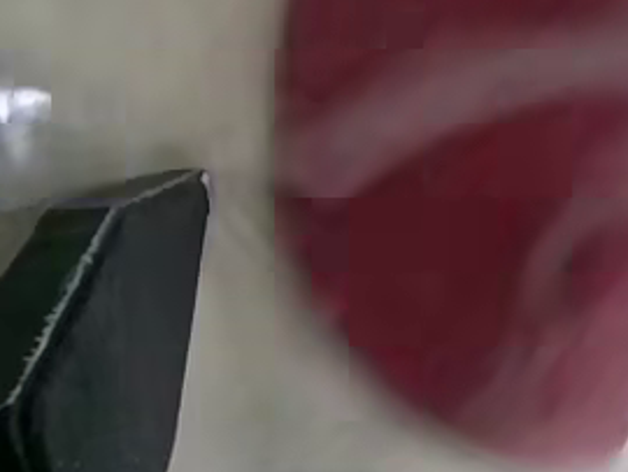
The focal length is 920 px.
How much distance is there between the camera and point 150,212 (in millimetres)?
84

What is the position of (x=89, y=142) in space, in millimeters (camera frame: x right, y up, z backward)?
(-23, 10, -97)

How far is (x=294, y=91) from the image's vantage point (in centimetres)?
11.5

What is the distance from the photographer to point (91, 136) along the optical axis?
97 mm

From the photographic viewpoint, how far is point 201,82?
0.343 feet

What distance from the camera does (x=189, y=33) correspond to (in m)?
0.101

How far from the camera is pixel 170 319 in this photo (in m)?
0.090

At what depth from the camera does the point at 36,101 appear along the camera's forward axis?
9.1 centimetres

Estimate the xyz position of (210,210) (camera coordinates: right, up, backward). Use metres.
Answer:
(-0.011, 0.003, -0.105)

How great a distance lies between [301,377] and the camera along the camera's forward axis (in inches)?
5.13

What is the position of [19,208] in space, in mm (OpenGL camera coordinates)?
(-29, 3, -94)

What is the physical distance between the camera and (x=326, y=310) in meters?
0.127
